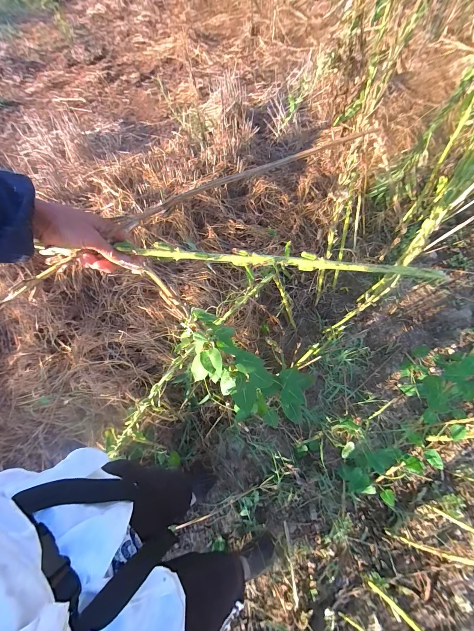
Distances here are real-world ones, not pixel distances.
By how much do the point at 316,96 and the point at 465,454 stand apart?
207.2 cm

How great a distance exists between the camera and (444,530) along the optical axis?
88.8cm

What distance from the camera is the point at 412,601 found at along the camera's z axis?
2.715 feet

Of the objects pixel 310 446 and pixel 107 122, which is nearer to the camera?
pixel 310 446

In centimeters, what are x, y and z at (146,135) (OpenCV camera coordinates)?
(-66.4, -131.9, 189.9)

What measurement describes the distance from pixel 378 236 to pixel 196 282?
1065mm

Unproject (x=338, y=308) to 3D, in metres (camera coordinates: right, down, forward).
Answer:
(0.511, -0.033, 1.299)

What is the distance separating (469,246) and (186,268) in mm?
1492

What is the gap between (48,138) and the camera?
1989 mm

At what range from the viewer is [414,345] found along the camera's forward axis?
1.18 metres

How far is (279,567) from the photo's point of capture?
2.853 ft

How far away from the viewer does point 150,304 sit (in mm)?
1125

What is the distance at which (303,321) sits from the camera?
1.25 m

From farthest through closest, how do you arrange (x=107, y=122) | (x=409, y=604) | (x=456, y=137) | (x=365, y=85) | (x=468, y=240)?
(x=107, y=122), (x=468, y=240), (x=456, y=137), (x=409, y=604), (x=365, y=85)

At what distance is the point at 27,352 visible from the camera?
1005 mm

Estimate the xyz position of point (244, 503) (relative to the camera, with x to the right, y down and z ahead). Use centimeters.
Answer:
(2.8, 68.7, 94.8)

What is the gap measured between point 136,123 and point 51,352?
1.96 meters

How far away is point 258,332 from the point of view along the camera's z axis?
109.6 centimetres

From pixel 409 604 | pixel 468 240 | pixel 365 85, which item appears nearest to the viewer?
pixel 365 85

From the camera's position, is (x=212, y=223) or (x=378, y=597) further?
(x=212, y=223)

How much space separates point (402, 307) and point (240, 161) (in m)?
1.11

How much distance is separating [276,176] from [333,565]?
1701 millimetres
